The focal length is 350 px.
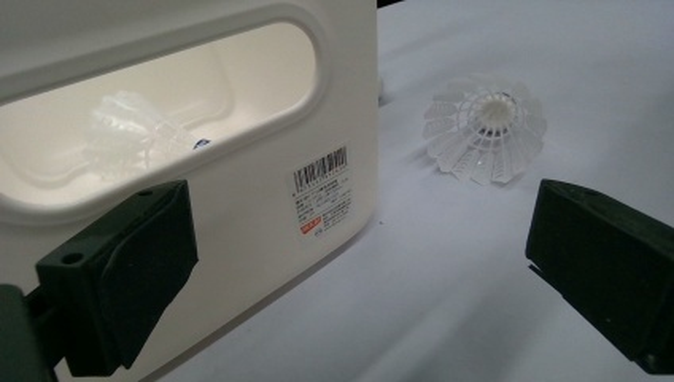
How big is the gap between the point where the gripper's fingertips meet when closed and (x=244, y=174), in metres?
0.04

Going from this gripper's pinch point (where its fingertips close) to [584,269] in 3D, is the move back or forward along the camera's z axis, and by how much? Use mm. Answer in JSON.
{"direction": "back", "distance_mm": 38}

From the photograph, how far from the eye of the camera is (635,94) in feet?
0.86

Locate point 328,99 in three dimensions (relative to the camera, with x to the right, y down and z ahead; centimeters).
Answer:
(-0.3, -3.2, 12.1)

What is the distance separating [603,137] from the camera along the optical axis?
0.23m

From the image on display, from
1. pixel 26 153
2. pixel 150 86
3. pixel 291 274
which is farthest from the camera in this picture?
pixel 150 86

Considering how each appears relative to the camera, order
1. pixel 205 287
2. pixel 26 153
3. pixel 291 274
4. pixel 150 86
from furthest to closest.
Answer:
pixel 150 86
pixel 26 153
pixel 291 274
pixel 205 287

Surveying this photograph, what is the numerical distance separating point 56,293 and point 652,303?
102mm

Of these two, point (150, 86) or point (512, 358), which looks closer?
point (512, 358)

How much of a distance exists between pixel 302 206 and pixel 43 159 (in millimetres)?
246

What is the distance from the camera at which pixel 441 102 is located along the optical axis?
7.94 inches

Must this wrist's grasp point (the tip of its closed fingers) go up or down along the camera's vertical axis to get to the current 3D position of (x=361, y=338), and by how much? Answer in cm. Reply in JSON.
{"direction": "down", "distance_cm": 5.8}

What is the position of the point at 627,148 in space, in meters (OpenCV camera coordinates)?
(0.181, -0.026, 0.213)

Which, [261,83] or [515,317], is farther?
[261,83]

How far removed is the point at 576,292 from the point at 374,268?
0.319ft

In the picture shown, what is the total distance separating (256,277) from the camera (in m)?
0.14

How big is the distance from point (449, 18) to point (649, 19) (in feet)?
0.73

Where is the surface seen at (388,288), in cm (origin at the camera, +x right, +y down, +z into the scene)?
(2.3, 4.4, 15.6)

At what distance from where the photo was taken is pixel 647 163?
20.1cm

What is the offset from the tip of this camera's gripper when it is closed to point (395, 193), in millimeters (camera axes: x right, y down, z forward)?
(25, -1, 95)

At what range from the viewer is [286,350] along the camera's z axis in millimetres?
139

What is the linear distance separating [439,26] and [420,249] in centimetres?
38.9

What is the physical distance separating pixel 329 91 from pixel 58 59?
7.5cm

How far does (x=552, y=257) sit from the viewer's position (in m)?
0.08

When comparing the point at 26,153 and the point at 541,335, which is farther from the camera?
the point at 26,153

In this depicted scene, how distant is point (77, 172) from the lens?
263 millimetres

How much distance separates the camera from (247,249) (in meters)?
0.13
